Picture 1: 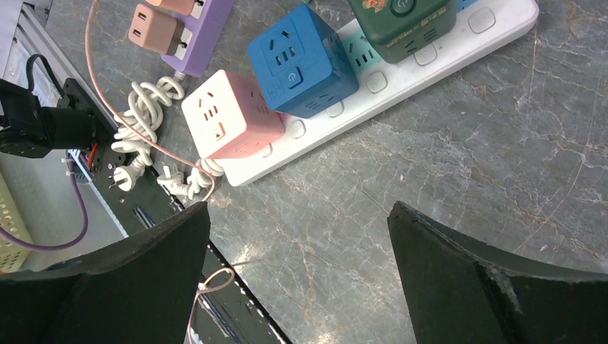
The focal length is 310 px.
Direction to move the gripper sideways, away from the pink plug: right.
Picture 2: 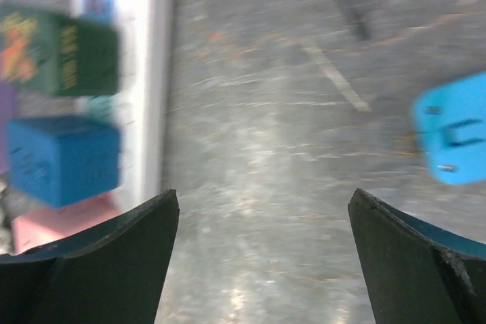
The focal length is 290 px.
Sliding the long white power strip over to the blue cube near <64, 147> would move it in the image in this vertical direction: down.
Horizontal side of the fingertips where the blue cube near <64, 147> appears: left
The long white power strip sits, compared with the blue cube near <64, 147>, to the right in the photo.
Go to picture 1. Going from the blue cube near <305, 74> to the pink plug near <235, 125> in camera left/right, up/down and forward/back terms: 5.7 centimetres left, 3.1 centimetres down and 3.3 centimetres forward.
